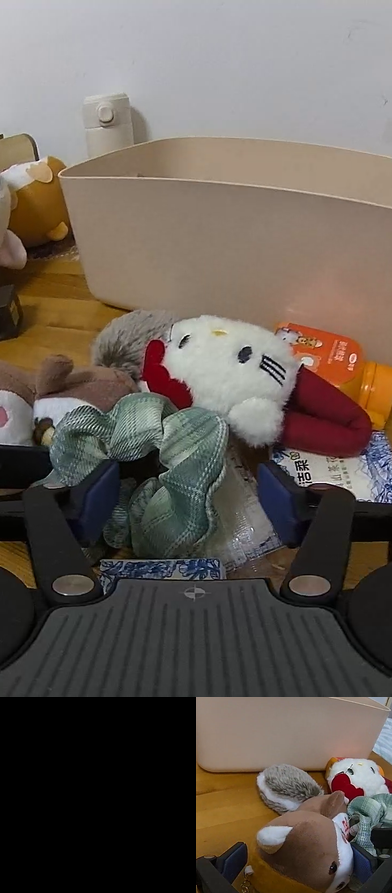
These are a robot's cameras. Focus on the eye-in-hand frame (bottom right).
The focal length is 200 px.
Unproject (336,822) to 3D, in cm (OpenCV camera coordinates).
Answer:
(3.2, 2.0, 15.0)

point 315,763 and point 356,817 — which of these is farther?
point 315,763

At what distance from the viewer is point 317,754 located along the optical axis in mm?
277

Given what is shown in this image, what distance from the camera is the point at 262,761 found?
0.855ft

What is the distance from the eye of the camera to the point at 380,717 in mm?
265

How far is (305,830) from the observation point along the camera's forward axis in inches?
4.39

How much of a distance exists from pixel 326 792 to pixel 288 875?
180 mm

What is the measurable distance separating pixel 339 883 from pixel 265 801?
131 millimetres

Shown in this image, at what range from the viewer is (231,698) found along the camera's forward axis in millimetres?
189

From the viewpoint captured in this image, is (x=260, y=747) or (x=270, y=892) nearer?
(x=270, y=892)

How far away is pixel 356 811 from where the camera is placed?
169 millimetres

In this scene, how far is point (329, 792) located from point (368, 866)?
17.9cm

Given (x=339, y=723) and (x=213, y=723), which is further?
(x=339, y=723)

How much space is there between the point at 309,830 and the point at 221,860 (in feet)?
0.169

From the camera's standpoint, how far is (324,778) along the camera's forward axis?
0.301 meters

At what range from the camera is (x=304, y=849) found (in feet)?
0.359

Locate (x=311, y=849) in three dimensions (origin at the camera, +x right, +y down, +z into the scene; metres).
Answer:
(0.010, 0.030, 0.110)

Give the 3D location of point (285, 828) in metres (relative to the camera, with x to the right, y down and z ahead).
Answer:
(-0.005, 0.018, 0.109)

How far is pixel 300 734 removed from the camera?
0.245 meters

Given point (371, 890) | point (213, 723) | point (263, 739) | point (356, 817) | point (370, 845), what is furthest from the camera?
point (263, 739)

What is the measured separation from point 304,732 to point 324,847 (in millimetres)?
169

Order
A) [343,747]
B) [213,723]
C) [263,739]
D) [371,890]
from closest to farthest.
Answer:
[371,890], [213,723], [263,739], [343,747]
